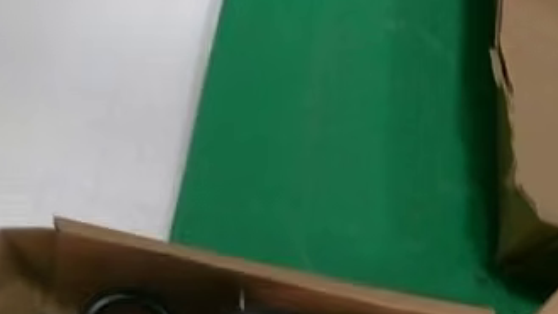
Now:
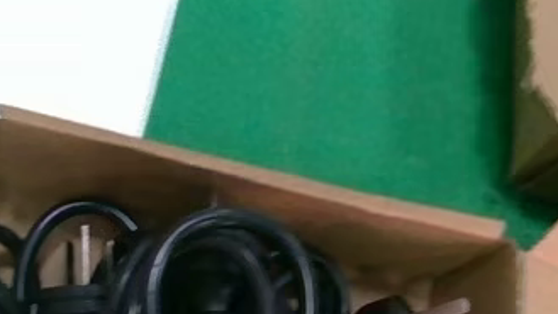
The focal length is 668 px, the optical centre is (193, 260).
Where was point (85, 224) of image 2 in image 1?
out of view
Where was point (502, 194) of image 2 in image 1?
[491, 274]
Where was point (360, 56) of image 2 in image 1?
[361, 151]
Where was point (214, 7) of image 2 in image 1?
[231, 110]
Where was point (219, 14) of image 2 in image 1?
[235, 116]
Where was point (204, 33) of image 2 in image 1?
[222, 133]
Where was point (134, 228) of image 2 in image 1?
out of view
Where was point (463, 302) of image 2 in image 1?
out of view
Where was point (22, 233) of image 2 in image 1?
out of view
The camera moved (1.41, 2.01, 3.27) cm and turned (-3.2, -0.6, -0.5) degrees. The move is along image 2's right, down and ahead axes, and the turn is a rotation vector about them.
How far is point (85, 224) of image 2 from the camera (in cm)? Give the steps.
In image 1: out of view, so can't triangulate
Depth ≈ 24.4 cm
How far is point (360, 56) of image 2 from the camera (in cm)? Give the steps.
In image 1: (361, 151)
Lens distortion: small
With the camera's turn undone = (361, 151) rotated by (3.2, 0.6, 0.5) degrees = (371, 113)
Parallax in y = 113 - 56 = 57 px
Pixels from centre = 113 - 260 = -147 px
Depth = (focal length × move down - pixels from centre × move ahead) / parallax = (668 × 2.01 - (-147) × 3.27) / 57 = (1342.68 - (-480.69)) / 57 = 1823.37 / 57 = 32.0 cm
